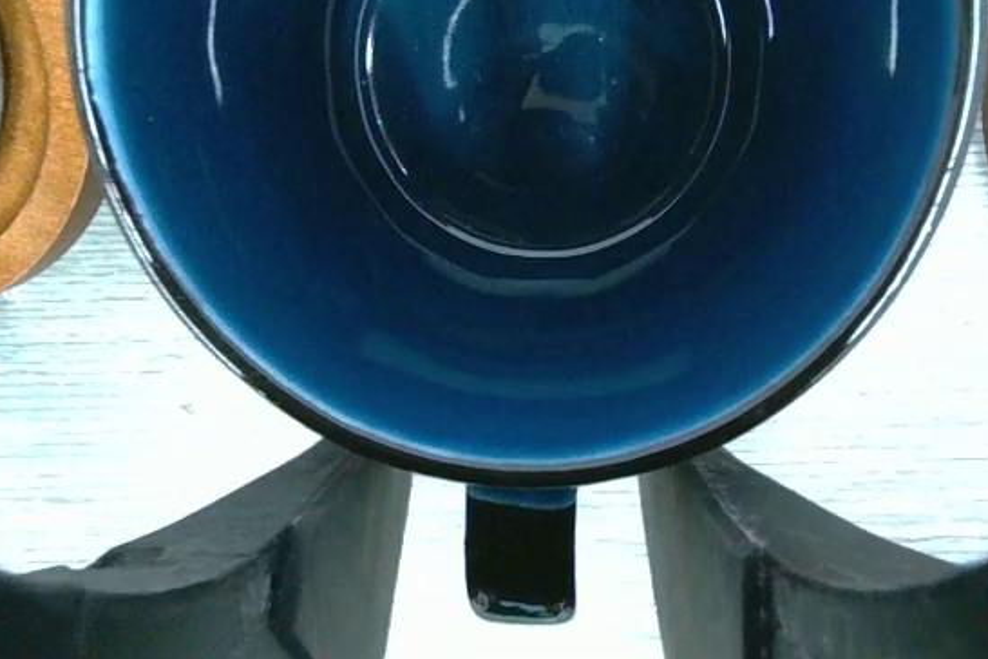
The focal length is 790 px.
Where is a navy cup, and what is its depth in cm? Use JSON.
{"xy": [529, 127], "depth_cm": 14.6}
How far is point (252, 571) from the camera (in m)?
0.070
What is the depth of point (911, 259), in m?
0.083
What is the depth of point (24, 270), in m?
0.171
